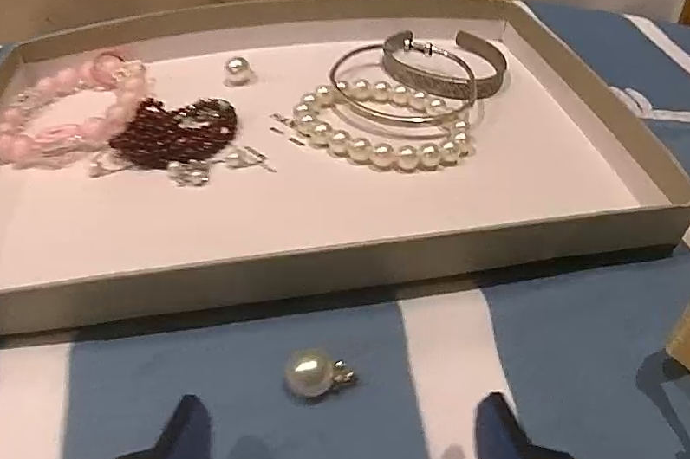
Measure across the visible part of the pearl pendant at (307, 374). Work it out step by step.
Physical span ≈ 1.6 cm
Edge pixels: (286, 383), (339, 361)
Span in pixels = sqrt((339 - 286)^2 + (383 - 361)^2) = 57 px
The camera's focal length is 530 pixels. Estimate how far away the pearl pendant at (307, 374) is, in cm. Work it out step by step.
Depth = focal length * physical span / span in pixels = 530 * 1.6 / 57 = 14.9 cm
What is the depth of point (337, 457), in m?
0.14
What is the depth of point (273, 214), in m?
0.19
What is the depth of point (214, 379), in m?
0.15
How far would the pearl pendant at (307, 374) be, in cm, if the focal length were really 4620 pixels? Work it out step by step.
Depth = focal length * physical span / span in pixels = 4620 * 1.6 / 57 = 129.7 cm
